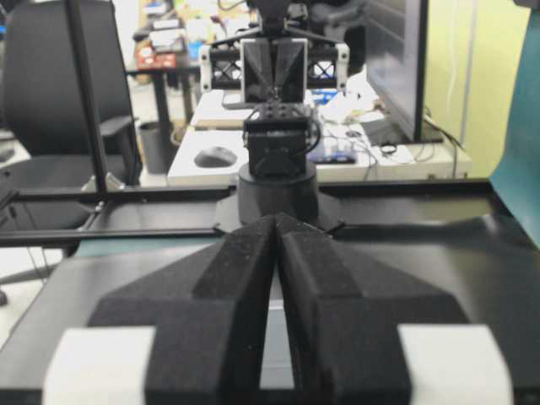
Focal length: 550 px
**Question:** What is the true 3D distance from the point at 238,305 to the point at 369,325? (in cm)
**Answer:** 2.0

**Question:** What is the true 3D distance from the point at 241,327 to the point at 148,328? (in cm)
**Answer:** 1.9

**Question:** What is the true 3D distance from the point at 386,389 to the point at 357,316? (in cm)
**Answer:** 1.1

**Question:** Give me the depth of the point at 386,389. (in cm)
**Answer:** 7.4

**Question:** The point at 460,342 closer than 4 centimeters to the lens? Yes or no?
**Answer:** No.

